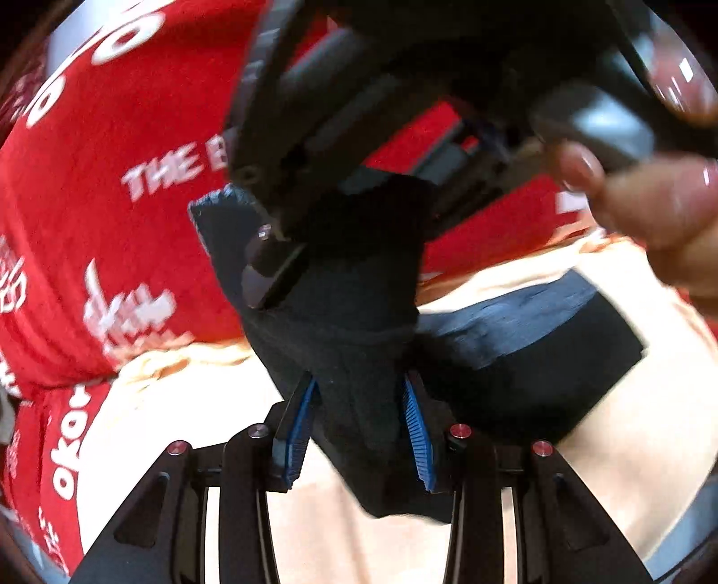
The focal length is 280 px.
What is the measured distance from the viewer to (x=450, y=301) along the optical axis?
13.83 inches

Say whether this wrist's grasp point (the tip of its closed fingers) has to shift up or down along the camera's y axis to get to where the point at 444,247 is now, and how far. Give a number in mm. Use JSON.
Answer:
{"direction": "up", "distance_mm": 104}

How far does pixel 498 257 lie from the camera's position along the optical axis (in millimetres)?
347

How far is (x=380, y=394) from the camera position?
11.4cm

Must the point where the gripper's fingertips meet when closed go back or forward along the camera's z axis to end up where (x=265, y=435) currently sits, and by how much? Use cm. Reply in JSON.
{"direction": "back", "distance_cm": 5.5}

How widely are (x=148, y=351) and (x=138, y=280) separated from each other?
0.401 feet

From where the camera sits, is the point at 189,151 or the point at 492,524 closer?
the point at 492,524

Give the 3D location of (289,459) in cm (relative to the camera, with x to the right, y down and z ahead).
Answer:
(-2.1, 4.5, 7.0)

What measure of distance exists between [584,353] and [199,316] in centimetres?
43.6

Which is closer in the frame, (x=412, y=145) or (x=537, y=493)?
(x=537, y=493)

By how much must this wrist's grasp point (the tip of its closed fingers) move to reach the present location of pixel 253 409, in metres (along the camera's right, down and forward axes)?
(-0.130, 0.092, 0.174)

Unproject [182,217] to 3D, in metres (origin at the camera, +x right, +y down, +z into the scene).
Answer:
(-0.193, -0.096, 0.244)

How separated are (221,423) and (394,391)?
280 mm

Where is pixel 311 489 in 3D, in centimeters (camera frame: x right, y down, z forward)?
(-5.1, 19.2, 24.1)

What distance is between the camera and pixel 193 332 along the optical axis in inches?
12.49

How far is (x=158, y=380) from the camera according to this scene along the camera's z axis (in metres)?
0.33

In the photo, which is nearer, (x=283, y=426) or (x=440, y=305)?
(x=283, y=426)

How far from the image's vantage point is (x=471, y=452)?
2.54 inches

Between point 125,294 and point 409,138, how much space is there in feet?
1.27

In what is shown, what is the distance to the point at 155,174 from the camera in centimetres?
21.5

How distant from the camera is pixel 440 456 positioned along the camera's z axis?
0.224 ft

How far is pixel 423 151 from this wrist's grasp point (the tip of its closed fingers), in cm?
24.4

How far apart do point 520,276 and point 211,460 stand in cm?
39.2

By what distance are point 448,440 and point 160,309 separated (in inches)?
13.78

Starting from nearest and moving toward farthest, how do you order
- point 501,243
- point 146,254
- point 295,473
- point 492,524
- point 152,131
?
point 492,524, point 295,473, point 152,131, point 146,254, point 501,243

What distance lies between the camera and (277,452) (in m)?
0.07

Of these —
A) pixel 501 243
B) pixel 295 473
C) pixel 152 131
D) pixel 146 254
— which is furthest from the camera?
pixel 501 243
